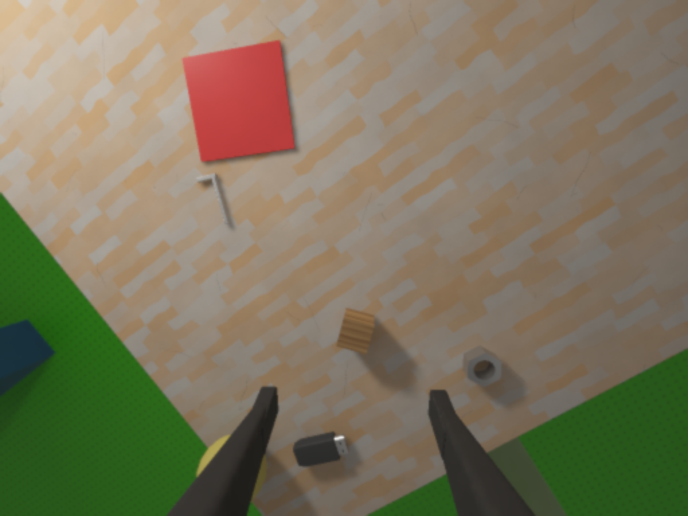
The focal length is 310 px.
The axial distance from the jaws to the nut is 4 inches.
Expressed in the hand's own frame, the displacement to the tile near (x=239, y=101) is 4 inches to the left, 6 inches up and 5 inches forward.
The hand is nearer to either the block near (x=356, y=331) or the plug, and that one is the block.
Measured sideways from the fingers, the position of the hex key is 4 inches to the left.
